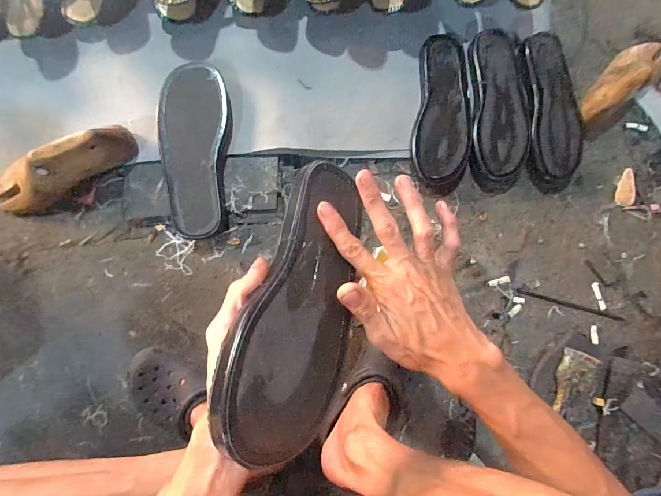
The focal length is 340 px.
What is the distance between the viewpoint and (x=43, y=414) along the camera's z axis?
50.4 cm

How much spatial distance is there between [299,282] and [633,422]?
26.96 inches

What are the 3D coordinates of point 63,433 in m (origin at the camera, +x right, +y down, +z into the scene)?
(-0.407, 0.283, 0.505)

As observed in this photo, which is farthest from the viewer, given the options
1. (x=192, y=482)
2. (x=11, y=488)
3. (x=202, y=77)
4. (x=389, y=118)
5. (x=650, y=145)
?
(x=650, y=145)

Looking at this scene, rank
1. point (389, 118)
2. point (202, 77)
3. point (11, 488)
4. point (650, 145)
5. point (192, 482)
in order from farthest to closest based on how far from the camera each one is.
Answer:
point (650, 145), point (389, 118), point (202, 77), point (11, 488), point (192, 482)

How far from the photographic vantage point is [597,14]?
67.2 centimetres

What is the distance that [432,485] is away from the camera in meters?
0.287

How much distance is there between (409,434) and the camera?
565 mm

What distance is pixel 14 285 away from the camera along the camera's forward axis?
1.656ft

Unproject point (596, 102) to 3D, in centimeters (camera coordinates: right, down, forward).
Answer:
(46.3, -25.3, 60.6)

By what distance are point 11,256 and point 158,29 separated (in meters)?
0.417

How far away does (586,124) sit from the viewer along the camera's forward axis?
0.610 meters

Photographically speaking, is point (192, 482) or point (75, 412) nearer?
point (192, 482)

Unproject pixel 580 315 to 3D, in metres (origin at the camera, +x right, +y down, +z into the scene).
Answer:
(0.452, 0.123, 0.618)

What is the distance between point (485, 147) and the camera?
1.948 ft

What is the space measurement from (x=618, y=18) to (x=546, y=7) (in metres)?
0.150

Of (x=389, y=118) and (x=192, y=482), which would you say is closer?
(x=192, y=482)

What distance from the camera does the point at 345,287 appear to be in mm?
277

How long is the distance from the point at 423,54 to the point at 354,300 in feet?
1.693

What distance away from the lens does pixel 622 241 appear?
2.095 feet

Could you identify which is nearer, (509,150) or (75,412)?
(75,412)

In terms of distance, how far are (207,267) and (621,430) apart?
0.763 m

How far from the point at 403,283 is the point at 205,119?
391 mm
